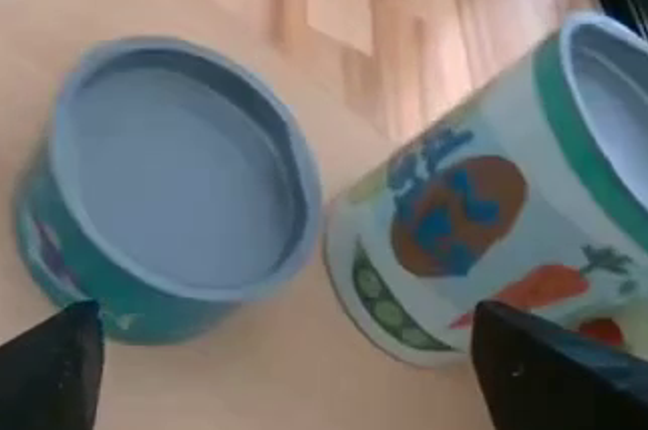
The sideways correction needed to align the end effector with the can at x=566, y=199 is 57 mm to the right.
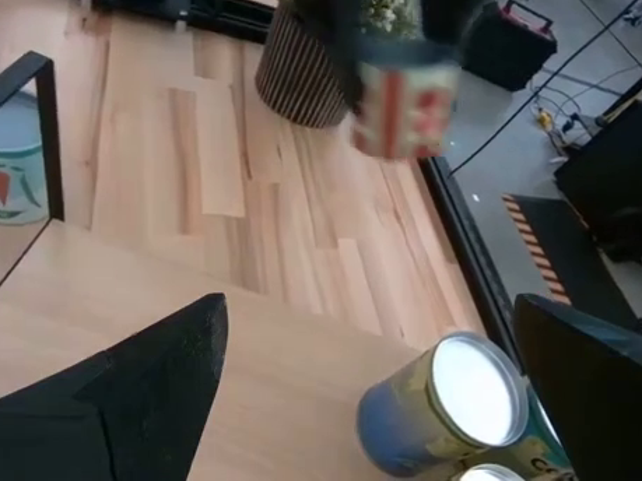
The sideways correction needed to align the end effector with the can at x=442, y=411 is 48 mm to the right.
